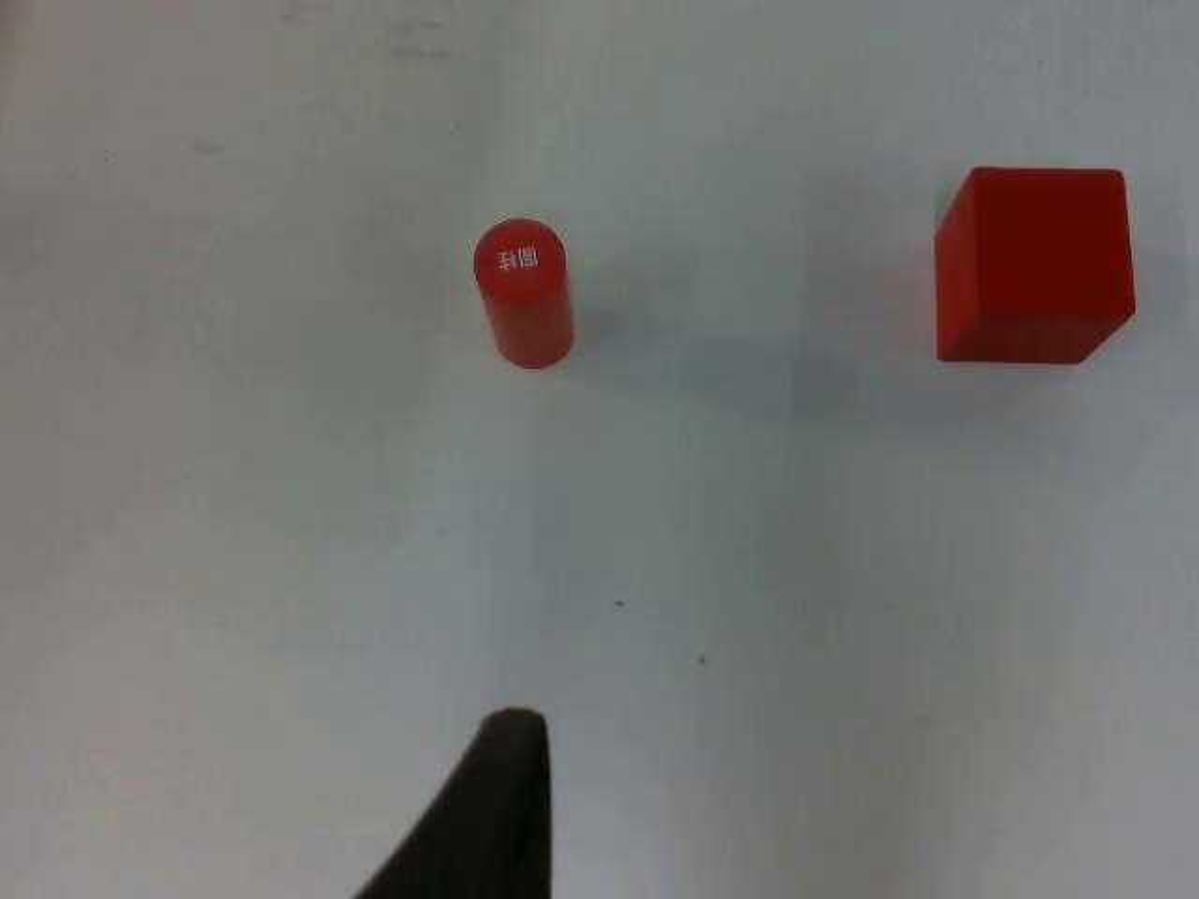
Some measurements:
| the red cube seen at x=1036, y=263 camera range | 36.3 cm. |
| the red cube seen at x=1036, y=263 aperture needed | 6.6 cm. |
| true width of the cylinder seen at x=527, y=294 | 2.8 cm. |
